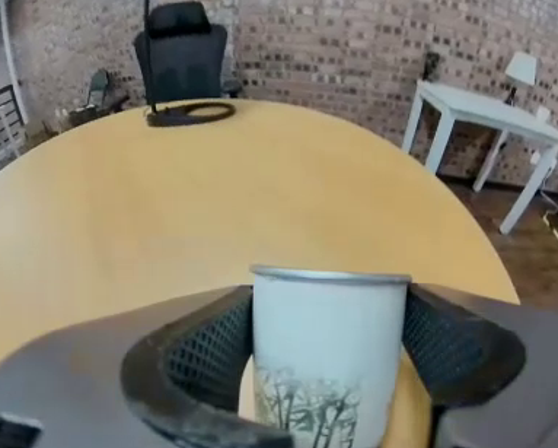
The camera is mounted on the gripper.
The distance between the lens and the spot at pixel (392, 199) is 24.8 cm.
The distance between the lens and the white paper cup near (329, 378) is 7.7 cm.
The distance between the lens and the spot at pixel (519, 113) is 73.3 cm.
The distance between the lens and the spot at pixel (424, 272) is 17.1 cm.
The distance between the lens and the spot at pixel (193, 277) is 18.7 cm.
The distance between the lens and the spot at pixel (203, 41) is 90.8 cm.
